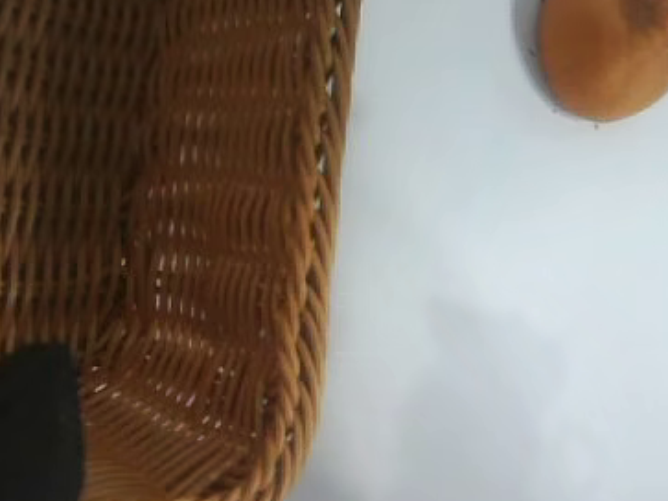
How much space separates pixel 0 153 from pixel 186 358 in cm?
8.4

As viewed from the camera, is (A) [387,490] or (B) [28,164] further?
(A) [387,490]

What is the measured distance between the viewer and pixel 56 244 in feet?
1.017

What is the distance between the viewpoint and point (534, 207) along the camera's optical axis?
1.482ft

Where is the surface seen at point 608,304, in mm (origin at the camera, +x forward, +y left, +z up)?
(484, -142, -28)

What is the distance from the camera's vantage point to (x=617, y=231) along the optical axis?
487mm

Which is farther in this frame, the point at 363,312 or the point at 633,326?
the point at 633,326

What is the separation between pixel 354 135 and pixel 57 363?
28.1 centimetres

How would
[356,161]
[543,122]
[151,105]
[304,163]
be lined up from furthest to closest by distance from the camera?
[543,122], [356,161], [151,105], [304,163]

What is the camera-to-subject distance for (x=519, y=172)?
44.5cm

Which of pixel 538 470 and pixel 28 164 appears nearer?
pixel 28 164

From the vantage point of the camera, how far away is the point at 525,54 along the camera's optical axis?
446 mm

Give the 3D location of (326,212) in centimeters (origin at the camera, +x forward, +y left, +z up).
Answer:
(27.7, 0.2, 1.1)

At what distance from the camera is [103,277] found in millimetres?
320

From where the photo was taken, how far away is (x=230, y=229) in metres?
0.296

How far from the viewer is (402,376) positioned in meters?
0.409

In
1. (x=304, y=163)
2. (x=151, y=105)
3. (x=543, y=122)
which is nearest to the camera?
(x=304, y=163)

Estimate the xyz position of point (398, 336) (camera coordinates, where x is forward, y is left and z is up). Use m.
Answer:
(0.407, -0.028, -0.037)

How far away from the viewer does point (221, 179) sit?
30.1cm

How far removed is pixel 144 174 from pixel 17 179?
40 mm

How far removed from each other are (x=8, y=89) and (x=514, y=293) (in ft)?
0.803

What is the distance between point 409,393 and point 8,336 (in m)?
0.174

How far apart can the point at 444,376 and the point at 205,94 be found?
179mm
